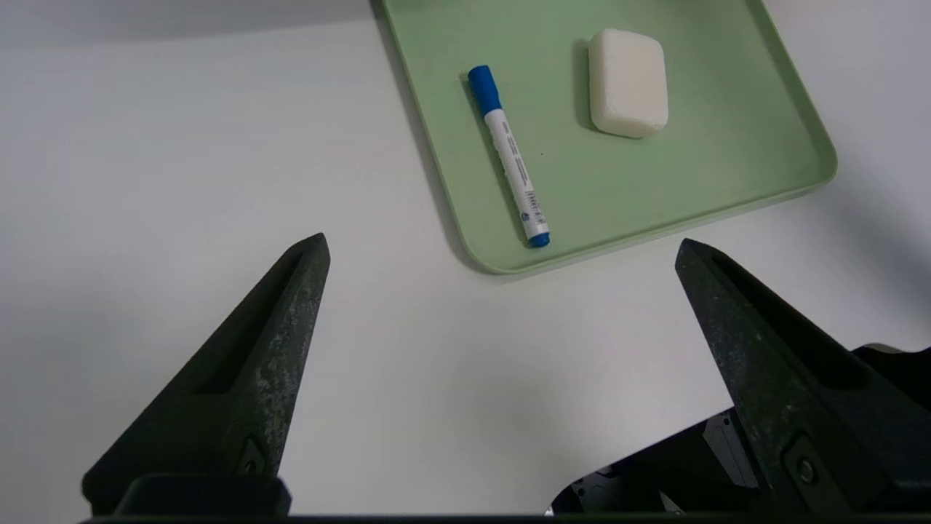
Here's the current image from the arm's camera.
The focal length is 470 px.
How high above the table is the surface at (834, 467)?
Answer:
247 mm
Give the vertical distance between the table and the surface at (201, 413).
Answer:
226 mm
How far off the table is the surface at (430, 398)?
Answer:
0 mm
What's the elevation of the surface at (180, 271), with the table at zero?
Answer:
0 mm
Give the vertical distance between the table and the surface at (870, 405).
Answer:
250 mm
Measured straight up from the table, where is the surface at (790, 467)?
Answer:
236 mm
